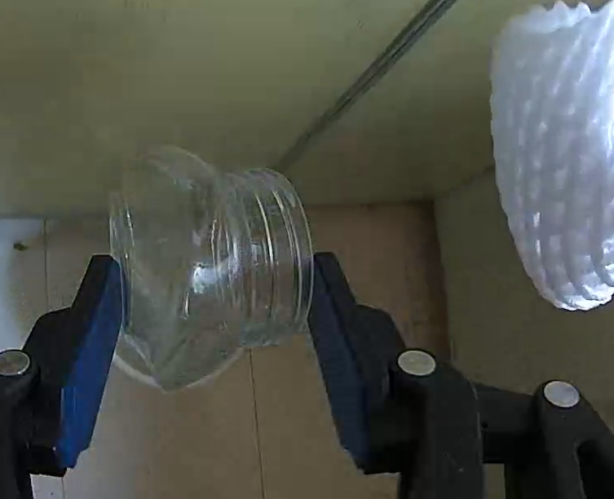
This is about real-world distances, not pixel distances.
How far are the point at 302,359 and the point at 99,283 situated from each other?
67.5 centimetres

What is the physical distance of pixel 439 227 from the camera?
2.667 feet

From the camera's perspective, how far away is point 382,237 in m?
0.773

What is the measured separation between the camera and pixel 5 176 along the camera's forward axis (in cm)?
45.4

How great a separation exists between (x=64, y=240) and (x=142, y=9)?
0.496 metres

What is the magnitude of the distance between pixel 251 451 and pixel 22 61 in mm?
622

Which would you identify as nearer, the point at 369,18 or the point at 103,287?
the point at 103,287

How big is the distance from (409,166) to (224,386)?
1.300ft

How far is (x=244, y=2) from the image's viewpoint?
24.8cm

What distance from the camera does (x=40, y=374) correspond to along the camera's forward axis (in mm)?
74

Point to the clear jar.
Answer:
[210, 270]

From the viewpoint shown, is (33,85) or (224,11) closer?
(224,11)

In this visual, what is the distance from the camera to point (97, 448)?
2.035ft

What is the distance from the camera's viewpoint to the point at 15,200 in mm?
533

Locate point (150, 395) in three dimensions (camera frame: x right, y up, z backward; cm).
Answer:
(-20.8, -21.1, -66.2)

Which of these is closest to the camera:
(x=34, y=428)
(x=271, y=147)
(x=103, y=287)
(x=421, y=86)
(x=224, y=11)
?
(x=34, y=428)

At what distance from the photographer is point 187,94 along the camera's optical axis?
0.353 m

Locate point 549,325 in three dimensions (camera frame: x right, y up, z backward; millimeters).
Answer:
(318, -112, -602)
